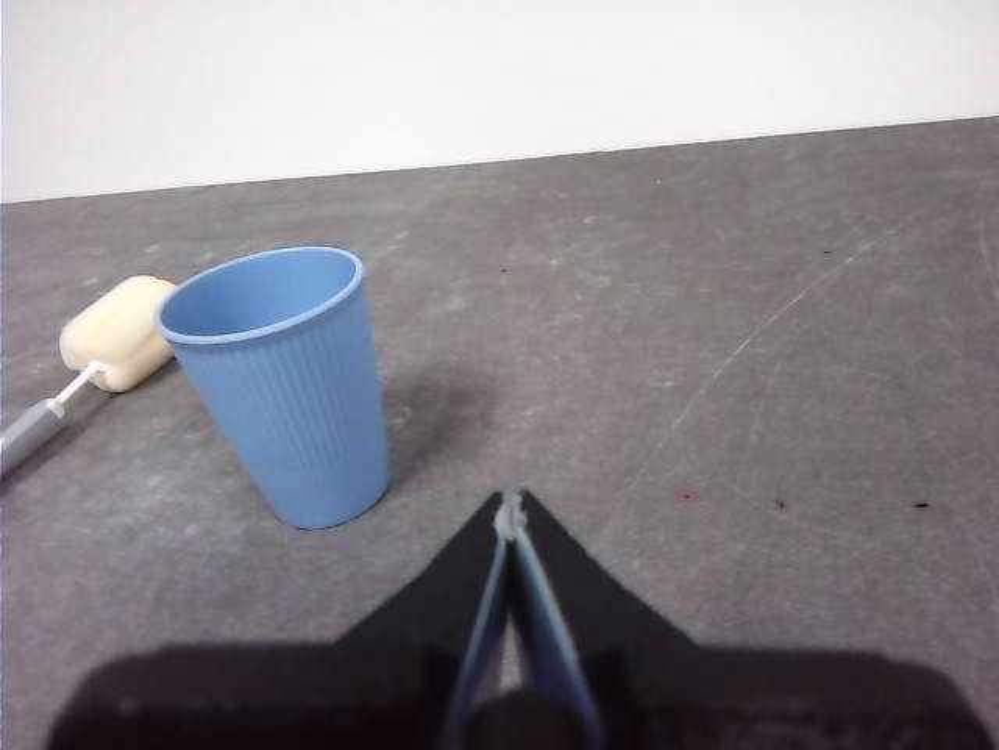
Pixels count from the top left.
Prompt: If the handle and the cup were both pushed rightward across the camera's view, which of the cup or the handle would be in the lead?
[A] the cup
[B] the handle
Response: [A] the cup

Prompt: Suppose a calibration error shifted a marker from the handle to the cup. In which direction is the shift, left or right?
[A] left
[B] right
Response: [B] right

